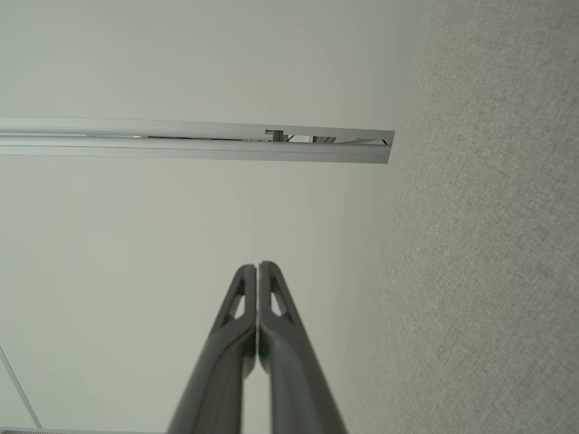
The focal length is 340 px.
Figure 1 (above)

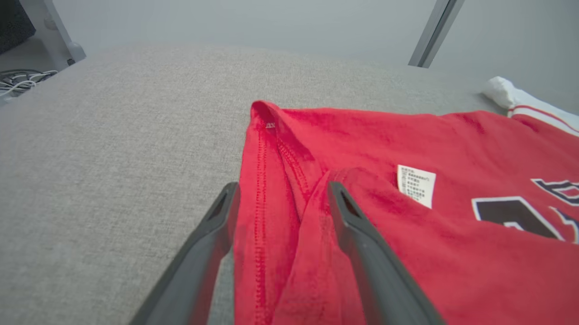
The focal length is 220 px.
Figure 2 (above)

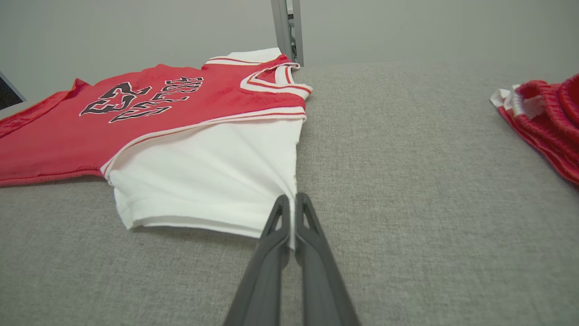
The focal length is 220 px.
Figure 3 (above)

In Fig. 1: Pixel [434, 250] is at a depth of 26.6 cm.
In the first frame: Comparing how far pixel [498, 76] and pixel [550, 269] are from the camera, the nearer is pixel [550, 269].
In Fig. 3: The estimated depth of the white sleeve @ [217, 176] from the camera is 15.1 cm.
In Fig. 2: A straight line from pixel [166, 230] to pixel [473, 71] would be 83.0 cm long.
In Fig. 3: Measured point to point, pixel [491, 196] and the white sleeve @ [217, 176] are 17.7 cm apart.
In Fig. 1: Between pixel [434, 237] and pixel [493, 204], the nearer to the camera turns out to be pixel [493, 204].
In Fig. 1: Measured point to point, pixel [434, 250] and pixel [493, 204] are 6.4 cm apart.
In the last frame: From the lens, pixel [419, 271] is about 11.2 cm away.
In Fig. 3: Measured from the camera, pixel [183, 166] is 16.0 cm away.
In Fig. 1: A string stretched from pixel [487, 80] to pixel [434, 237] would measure 10.8 cm.
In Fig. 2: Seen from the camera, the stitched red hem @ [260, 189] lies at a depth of 14.5 cm.
